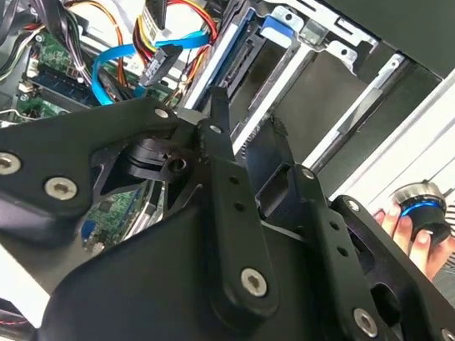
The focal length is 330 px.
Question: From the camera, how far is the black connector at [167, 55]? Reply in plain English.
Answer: From the lens, the black connector at [167, 55] is about 0.153 m away.

